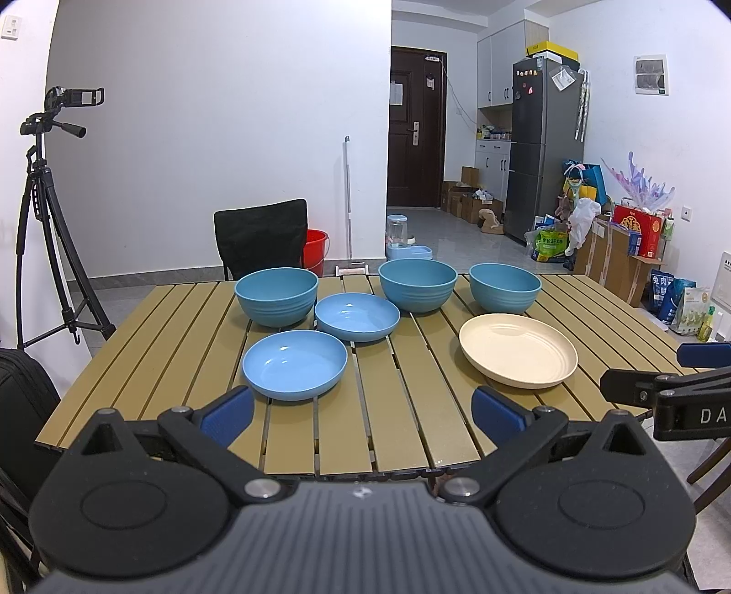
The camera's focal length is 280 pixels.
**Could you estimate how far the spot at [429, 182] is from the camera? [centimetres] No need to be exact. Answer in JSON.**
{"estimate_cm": 348}

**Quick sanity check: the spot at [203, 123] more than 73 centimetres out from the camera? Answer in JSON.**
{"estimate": true}

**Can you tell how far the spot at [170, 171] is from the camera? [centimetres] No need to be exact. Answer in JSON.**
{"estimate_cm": 152}

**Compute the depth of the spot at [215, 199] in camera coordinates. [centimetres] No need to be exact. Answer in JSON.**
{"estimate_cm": 167}

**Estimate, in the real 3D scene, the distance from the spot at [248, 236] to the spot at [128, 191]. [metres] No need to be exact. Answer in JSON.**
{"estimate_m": 1.50}

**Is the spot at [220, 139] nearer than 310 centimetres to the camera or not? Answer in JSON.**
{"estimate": true}

